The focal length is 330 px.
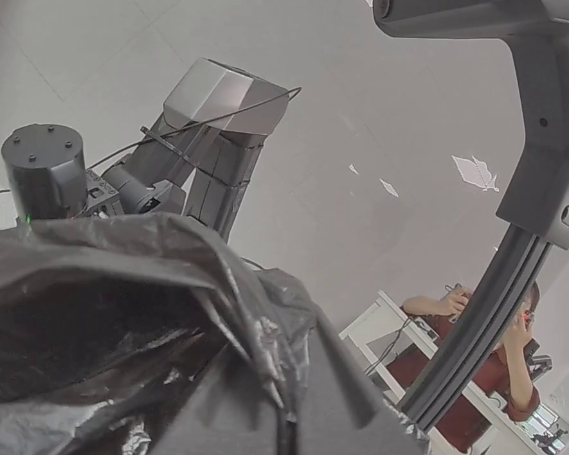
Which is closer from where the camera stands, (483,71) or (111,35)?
(111,35)

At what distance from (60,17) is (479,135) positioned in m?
1.885

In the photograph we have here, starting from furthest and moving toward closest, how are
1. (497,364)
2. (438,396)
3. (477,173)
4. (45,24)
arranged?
(477,173) → (497,364) → (45,24) → (438,396)

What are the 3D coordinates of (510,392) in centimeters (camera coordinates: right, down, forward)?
(82.3, 66.7, 110.1)

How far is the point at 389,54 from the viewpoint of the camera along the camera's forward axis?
3.867 ft

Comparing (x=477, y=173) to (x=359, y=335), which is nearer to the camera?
(x=359, y=335)

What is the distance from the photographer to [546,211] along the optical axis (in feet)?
0.603

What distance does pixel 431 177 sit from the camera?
1.515 meters

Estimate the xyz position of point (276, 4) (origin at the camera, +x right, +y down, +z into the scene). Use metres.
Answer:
(-0.027, -0.756, 0.971)

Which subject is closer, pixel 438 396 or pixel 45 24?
pixel 438 396

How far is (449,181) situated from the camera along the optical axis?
1563 mm

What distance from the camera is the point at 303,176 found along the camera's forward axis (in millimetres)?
1301

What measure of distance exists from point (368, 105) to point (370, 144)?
16.7 centimetres

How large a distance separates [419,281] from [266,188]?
1063 mm

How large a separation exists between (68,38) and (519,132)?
219.1cm

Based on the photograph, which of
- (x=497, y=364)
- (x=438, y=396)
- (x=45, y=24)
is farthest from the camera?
(x=497, y=364)

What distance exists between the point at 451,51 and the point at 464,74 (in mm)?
142

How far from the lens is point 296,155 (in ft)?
4.107

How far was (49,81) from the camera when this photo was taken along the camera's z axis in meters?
0.869

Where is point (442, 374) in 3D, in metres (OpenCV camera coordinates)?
(0.113, 0.113, 0.234)

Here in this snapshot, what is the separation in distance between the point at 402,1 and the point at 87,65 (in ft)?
3.614

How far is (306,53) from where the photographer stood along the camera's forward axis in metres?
1.082

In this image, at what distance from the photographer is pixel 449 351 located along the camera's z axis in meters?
0.231
